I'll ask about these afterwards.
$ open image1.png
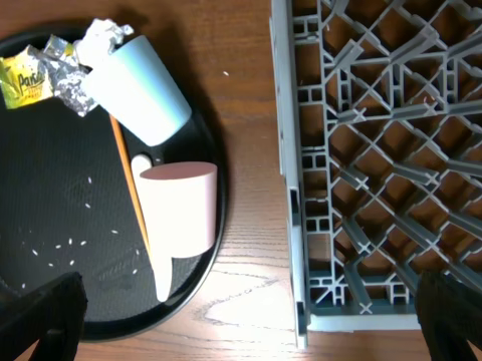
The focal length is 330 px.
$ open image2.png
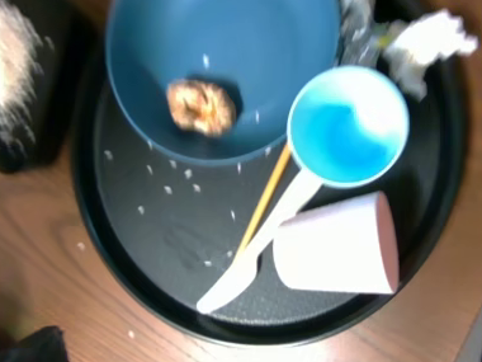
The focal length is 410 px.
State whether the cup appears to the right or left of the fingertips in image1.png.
left
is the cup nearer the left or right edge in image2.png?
right
